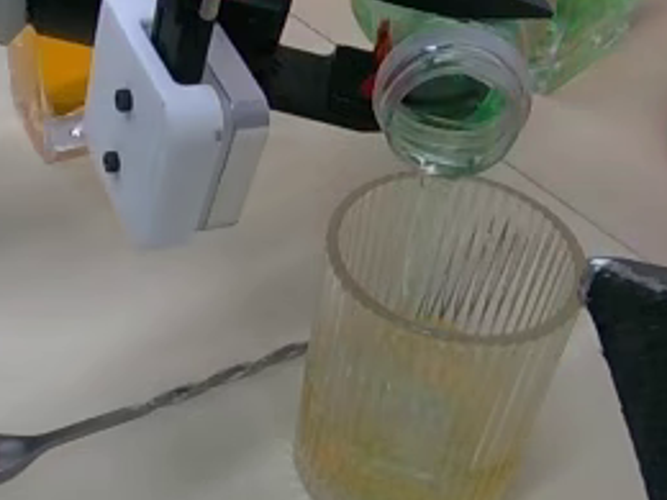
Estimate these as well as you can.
Prompt: Figure out whether point (411, 391) or point (606, 275) is nearer the camera.
Response: Point (606, 275).

Prompt: Which object lies further away from the lens, point (352, 208) or point (529, 467)?
Response: That would be point (529, 467).

Prompt: At what distance from the camera does point (252, 470) appear (inches)?
Response: 12.9 inches or so.

